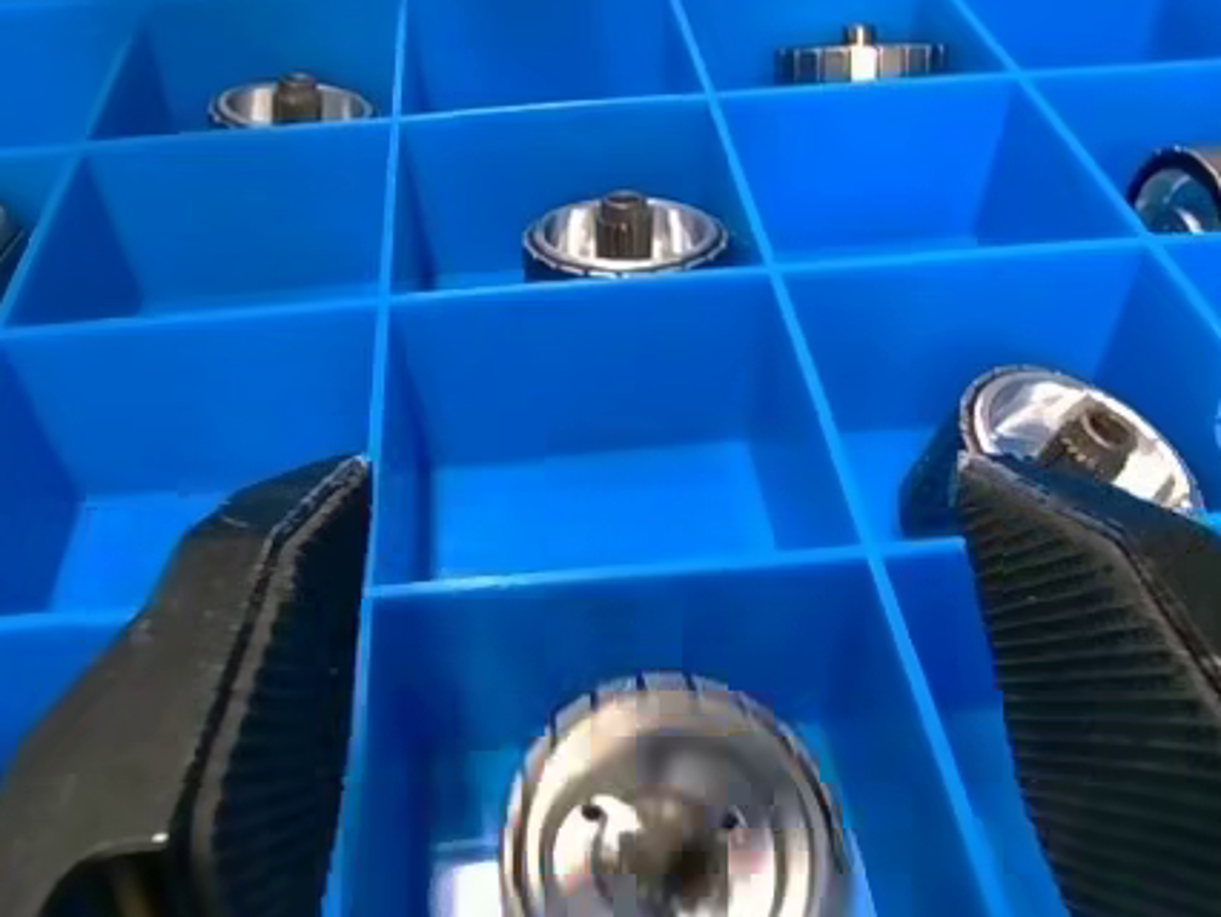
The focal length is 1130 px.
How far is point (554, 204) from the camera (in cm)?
19.8
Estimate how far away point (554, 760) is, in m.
0.118
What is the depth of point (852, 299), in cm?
16.1
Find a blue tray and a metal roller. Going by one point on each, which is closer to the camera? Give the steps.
Blue tray: at (571, 457), depth ≈ 17.8 cm
Metal roller: at (674, 861), depth ≈ 11.1 cm
Depths: 11.1 < 17.8
Closer to the camera: metal roller
